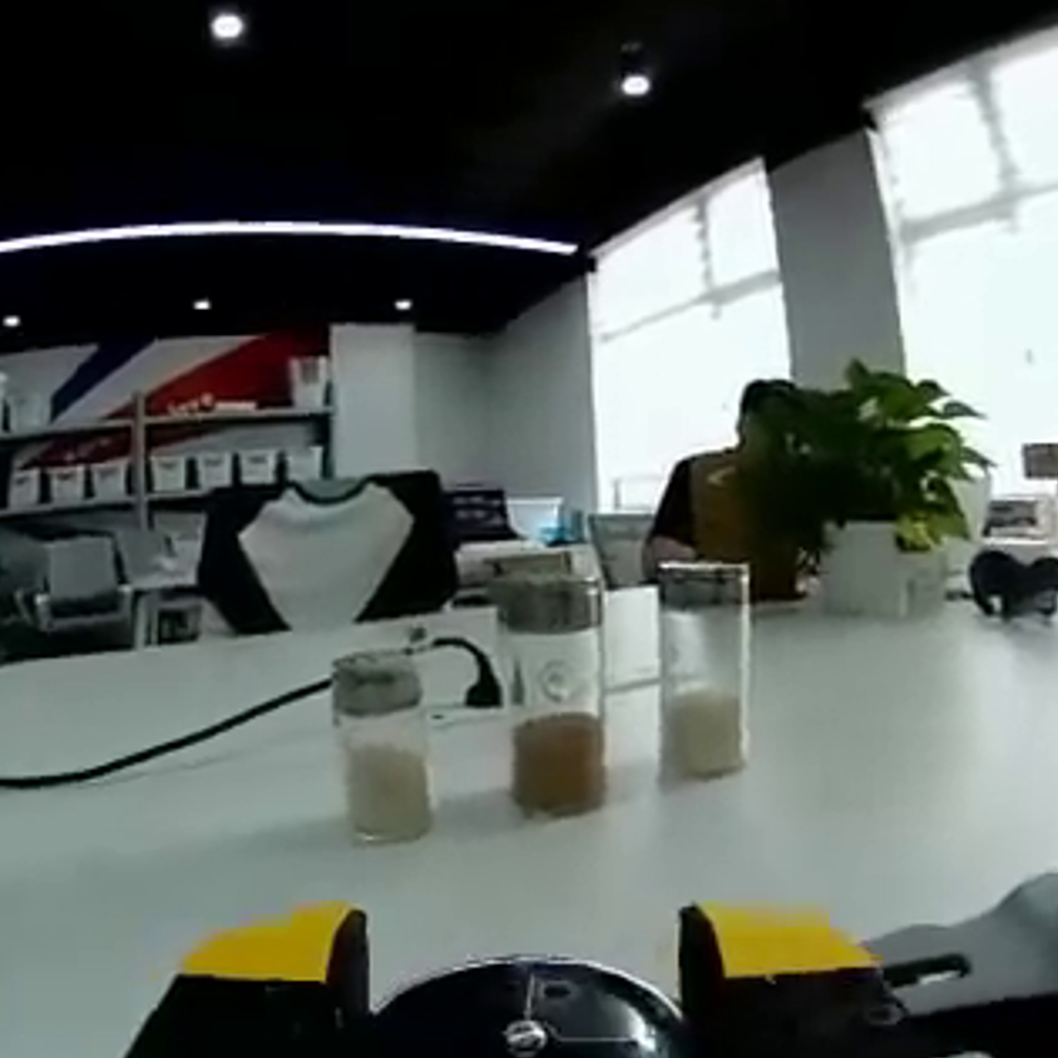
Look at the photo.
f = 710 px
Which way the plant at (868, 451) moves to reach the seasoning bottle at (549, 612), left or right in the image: left.
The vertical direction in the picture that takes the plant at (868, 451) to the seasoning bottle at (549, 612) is down.
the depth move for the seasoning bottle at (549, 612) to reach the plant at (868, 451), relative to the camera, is farther
